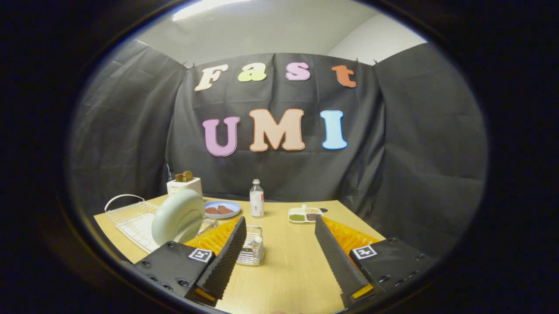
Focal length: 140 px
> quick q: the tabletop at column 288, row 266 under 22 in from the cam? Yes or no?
Yes.
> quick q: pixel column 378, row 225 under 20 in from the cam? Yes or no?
No.
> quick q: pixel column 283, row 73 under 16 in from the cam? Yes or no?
No.
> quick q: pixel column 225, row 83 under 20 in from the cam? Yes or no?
No.
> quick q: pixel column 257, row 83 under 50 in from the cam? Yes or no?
Yes.
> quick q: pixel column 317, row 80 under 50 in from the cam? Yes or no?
Yes.
